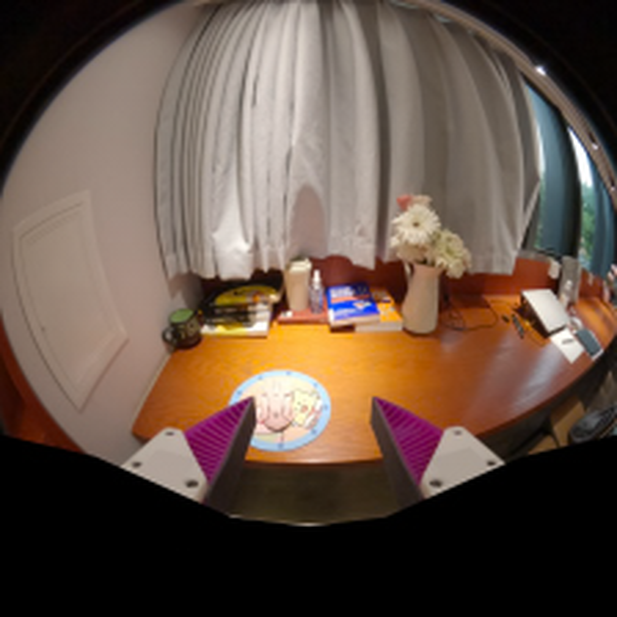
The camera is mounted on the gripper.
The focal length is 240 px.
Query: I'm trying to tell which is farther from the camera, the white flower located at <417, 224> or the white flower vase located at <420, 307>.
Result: white flower vase
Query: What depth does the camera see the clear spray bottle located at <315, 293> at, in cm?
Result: 71.2
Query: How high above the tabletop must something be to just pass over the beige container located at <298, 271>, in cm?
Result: 18.5
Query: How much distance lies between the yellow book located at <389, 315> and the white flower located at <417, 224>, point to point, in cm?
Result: 29.3
